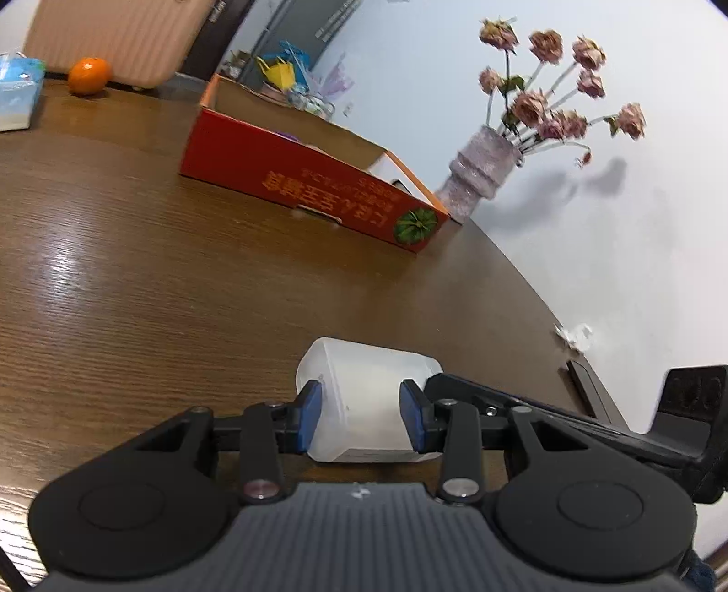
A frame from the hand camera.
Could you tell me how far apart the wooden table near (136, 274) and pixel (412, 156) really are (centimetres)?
129.2

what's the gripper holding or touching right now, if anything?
A white, rounded block-like object is between its fingers.

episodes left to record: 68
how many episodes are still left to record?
There are 68 episodes left to record.

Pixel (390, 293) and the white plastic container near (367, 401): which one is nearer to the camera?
white plastic container near (367, 401)

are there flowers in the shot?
yes, there are

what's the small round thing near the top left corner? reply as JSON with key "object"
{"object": "orange fruit"}

